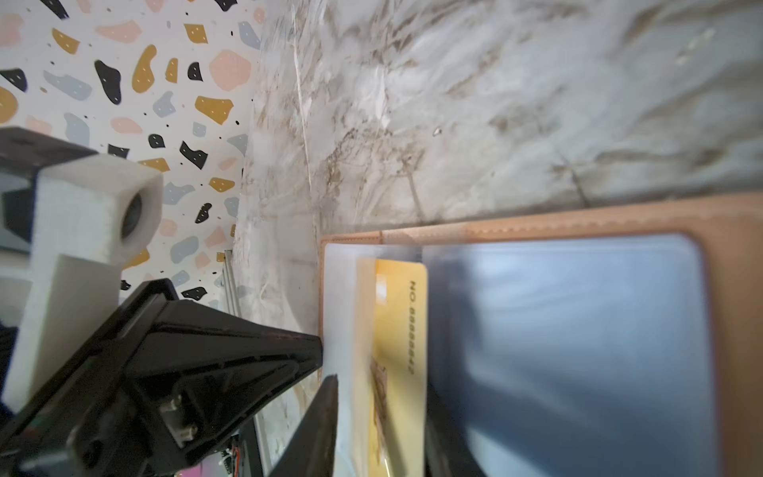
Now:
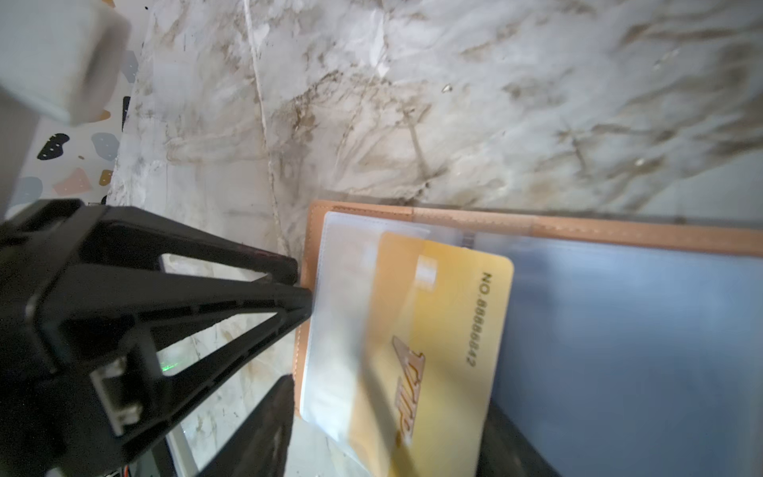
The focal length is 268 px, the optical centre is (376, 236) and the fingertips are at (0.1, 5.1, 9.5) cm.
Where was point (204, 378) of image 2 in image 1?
[239, 410]
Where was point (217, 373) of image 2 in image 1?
[247, 407]
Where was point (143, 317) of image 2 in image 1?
[186, 372]
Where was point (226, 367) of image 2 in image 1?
[255, 403]
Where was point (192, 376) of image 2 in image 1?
[232, 409]
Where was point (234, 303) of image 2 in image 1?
[253, 358]
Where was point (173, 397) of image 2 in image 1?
[218, 422]
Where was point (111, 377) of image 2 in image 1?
[171, 410]
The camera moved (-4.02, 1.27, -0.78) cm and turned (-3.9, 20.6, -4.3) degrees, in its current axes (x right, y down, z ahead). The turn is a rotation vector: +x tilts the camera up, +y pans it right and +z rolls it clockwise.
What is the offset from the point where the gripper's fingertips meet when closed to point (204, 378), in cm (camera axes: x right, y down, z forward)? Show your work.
Same point in image 1: (239, 410)
Lens distortion: small
Corrected for the turn = (239, 410) rotated by (3.9, -20.6, 4.3) degrees = (76, 418)
Shift in x = 76 - 204 = -128 px
Pixels from centre = 76 - 376 = -300 px
Depth = (focal length * move right - pixels from centre * move ahead) / shift = (268 * (-4.02) - (-300) * (-0.78)) / (-128) = (-1077.36 - 234) / (-128) = -1311.36 / (-128) = 10.2 cm
Right of the camera ~ -6.6 cm
Down from the camera ~ 5.0 cm
Offset = (right, down, depth) - fingertips = (-6.6, 5.0, 10.2) - (0.1, 5.1, 9.5) = (-6.7, -0.1, 0.7) cm
If I closed now, would that point be between the fingertips? no
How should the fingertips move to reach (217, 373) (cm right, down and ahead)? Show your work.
Same point in image 1: (247, 407)
Lens distortion: small
Corrected for the turn = (247, 407) rotated by (3.9, -20.6, 4.3) degrees = (90, 413)
Shift in x = 90 - 217 = -127 px
Pixels from centre = 90 - 376 = -286 px
Depth = (focal length * move right - pixels from centre * move ahead) / shift = (268 * (-4.02) - (-286) * (-0.78)) / (-127) = (-1077.36 - 223.08) / (-127) = -1300.44 / (-127) = 10.2 cm
Right of the camera ~ -6.1 cm
Down from the camera ~ 4.8 cm
Offset = (right, down, depth) - fingertips = (-6.1, 4.8, 10.2) - (0.1, 5.1, 9.5) = (-6.2, -0.3, 0.7) cm
If I closed now, would that point be between the fingertips? no
